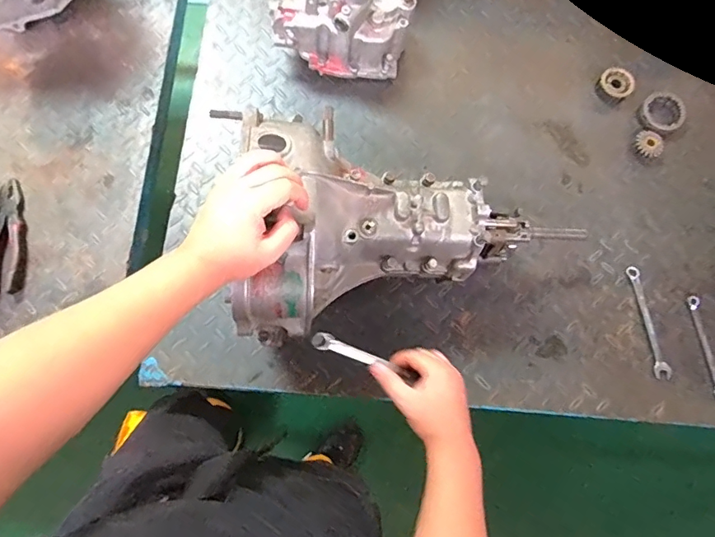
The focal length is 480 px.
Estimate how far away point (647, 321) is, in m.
0.738
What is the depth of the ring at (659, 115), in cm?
82.4
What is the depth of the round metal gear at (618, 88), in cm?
83.4
